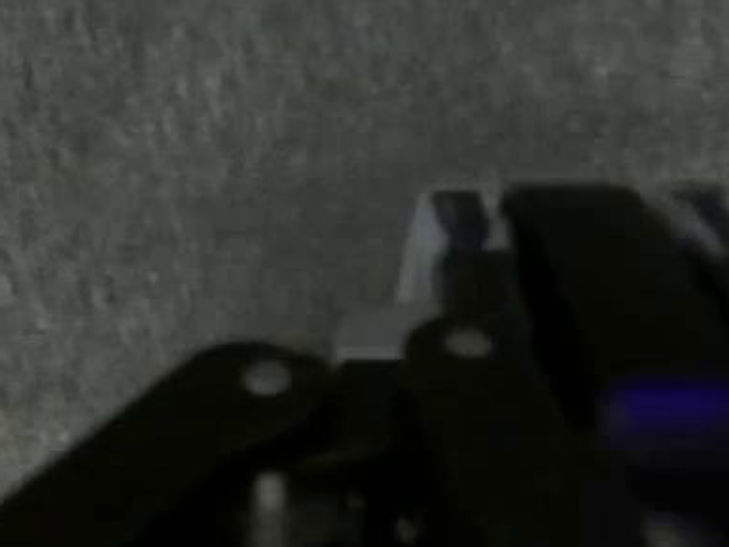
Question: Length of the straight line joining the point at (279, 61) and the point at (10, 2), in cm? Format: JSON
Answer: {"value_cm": 4.1}

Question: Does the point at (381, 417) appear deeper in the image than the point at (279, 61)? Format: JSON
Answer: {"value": false}

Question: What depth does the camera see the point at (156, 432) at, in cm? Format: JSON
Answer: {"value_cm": 11.3}

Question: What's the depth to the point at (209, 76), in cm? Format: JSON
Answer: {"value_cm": 21.1}

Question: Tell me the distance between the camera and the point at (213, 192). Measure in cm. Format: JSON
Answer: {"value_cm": 22.0}

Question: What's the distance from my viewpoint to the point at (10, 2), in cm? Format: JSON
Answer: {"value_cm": 20.4}

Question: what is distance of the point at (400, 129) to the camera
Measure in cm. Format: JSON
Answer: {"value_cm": 21.6}

